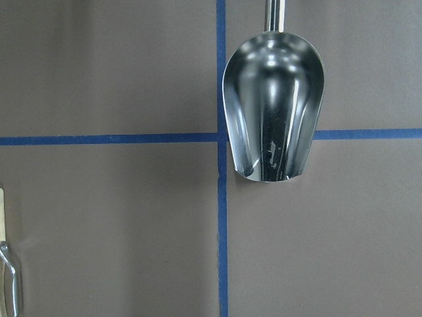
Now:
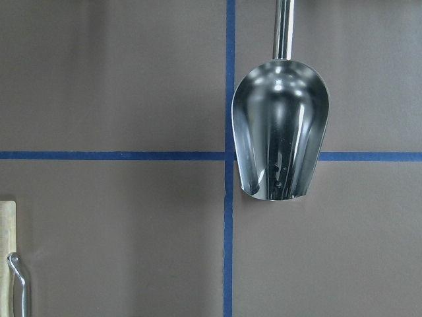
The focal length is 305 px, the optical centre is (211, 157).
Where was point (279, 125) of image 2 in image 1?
[272, 103]
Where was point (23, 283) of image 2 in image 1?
[13, 272]
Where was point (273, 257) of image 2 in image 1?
[269, 240]
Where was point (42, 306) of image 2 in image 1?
[34, 295]
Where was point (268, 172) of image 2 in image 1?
[262, 153]
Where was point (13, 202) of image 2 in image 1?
[1, 190]
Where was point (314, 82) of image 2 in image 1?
[308, 55]
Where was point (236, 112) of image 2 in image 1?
[227, 90]
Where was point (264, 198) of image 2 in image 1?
[258, 179]
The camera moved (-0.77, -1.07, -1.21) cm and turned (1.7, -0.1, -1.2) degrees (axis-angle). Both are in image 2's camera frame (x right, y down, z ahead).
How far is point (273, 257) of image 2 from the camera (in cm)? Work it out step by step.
Same point in image 1: (269, 240)
Lens distortion: small
Without the rotation = (269, 240) rotated by (-1.7, 0.1, 1.2) degrees = (268, 251)
Disparity in y = 251 - 257 = -6 px, too small to triangulate
Depth by eye ~ 34.4 cm
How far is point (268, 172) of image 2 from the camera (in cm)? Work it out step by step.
Same point in image 1: (262, 153)
Lens distortion: small
Without the rotation = (262, 153) rotated by (-1.7, 0.1, 1.2) degrees = (263, 163)
Disparity in y = 163 - 172 = -9 px, too small to triangulate
Depth by eye ~ 32.5 cm
